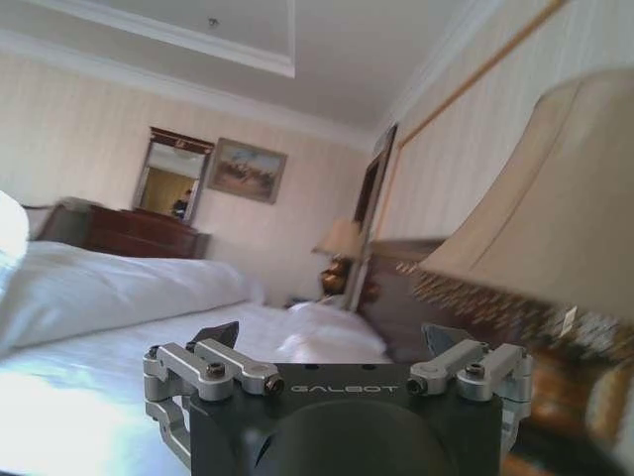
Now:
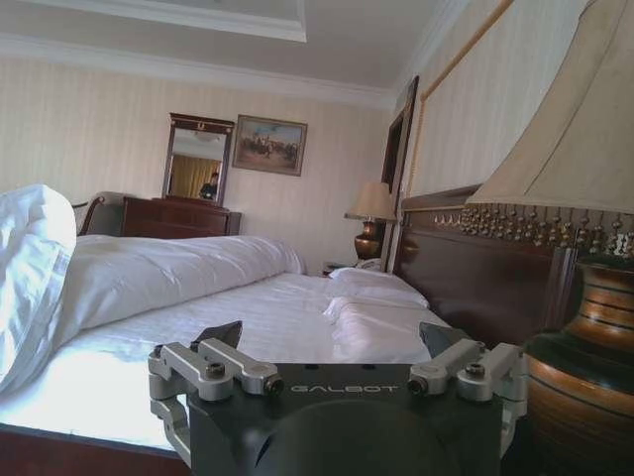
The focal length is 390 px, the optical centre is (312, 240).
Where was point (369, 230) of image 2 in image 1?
[335, 267]
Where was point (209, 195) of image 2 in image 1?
[180, 212]
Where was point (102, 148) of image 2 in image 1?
[75, 152]
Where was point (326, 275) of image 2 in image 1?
[287, 308]
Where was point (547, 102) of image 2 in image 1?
[501, 180]
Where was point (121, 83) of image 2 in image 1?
[104, 91]
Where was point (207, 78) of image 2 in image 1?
[193, 98]
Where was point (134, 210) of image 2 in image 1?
[99, 220]
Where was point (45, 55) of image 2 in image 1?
[28, 52]
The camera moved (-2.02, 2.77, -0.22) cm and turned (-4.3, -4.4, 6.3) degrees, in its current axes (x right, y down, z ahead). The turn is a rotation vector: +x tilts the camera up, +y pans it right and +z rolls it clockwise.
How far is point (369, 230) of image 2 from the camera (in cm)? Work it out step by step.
Match in image 1: (335, 267)
Lens distortion: small
Corrected for the turn = (335, 267) rotated by (4.3, 4.4, -6.3) degrees = (366, 233)
Shift in x = 366 - 369 = -3 px, too small to triangulate
Estimated depth: about 318.0 cm
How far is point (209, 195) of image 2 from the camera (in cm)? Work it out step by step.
Match in image 1: (180, 212)
Lens distortion: small
Corrected for the turn = (180, 212) rotated by (4.3, 4.4, -6.3) degrees = (208, 196)
Shift in x = 208 - 209 = -1 px, too small to triangulate
Estimated depth: about 447.3 cm
